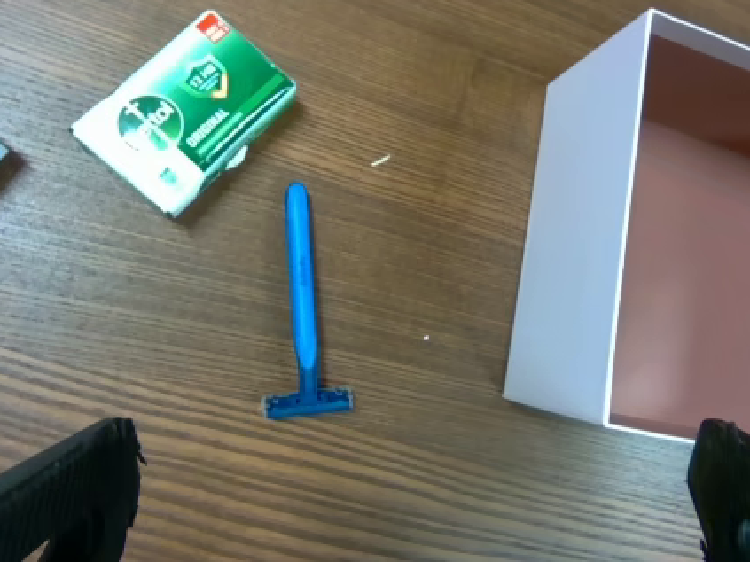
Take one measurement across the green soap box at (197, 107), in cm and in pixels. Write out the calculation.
True size: about 8.5 cm
Edge pixels: (121, 173), (261, 53)
Size in the image = sqrt((261 - 121)^2 + (173 - 53)^2) = 184 px
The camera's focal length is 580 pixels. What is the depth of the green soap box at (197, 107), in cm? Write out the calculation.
Distance = focal length * true size / size in the image = 580 * 8.5 / 184 = 26.8 cm
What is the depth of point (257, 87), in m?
0.272
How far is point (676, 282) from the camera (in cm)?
36.0
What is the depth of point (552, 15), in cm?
36.1
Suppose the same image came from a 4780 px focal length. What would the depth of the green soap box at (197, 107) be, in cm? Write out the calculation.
Distance = focal length * true size / size in the image = 4780 * 8.5 / 184 = 220.8 cm
